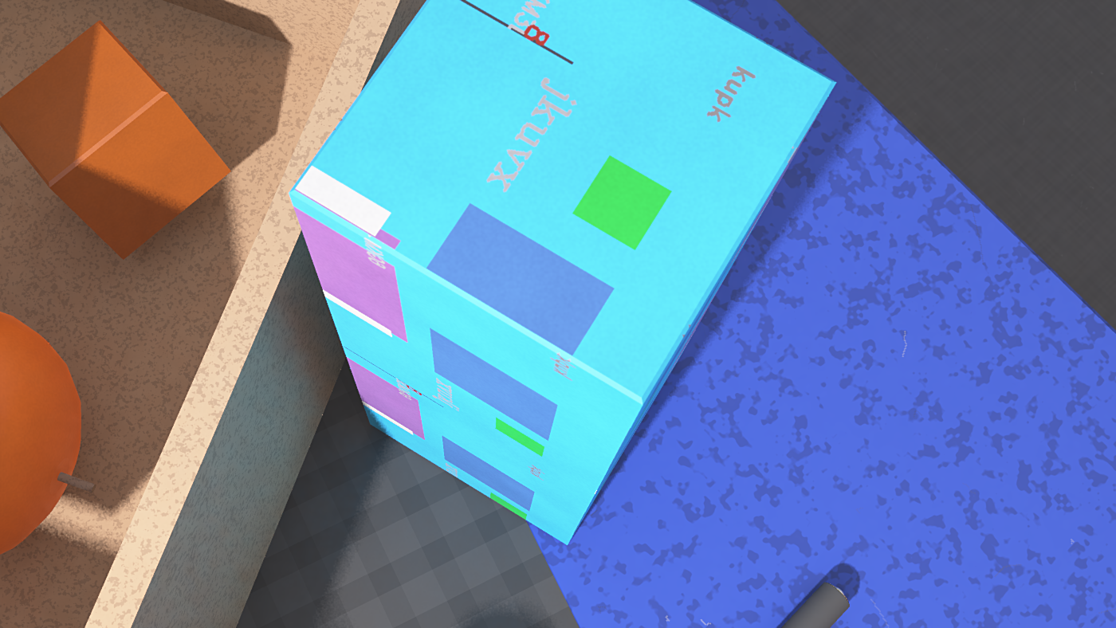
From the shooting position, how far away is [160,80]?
463 millimetres

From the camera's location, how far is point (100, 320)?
17.29 inches

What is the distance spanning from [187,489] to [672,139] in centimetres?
13.8

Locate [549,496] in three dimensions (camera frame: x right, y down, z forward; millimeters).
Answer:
(-2, 48, 370)

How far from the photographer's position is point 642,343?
24.0 cm

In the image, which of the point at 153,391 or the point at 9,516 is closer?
the point at 9,516

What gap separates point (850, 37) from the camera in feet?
4.692

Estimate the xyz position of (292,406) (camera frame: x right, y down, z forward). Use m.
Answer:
(-0.074, 0.026, 0.389)

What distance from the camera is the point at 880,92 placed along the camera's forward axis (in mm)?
1415

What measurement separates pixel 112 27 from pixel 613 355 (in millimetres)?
296

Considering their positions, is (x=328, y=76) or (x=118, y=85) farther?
(x=118, y=85)

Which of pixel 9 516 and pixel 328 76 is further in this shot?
pixel 9 516

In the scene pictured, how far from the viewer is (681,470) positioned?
44.0cm

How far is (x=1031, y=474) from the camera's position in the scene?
446 mm

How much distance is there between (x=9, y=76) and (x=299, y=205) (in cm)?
25.8

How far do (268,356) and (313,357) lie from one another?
0.054m

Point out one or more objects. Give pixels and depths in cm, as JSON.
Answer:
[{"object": "box", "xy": [543, 225], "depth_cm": 24.5}]

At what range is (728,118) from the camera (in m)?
0.253
